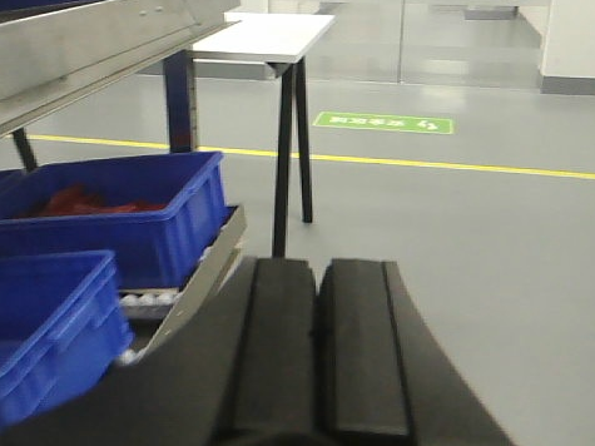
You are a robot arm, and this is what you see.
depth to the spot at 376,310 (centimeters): 10.2
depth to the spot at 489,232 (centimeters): 263.8
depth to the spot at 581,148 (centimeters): 356.4
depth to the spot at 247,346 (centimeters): 9.2
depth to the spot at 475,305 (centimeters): 217.7
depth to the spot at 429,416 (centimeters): 7.8
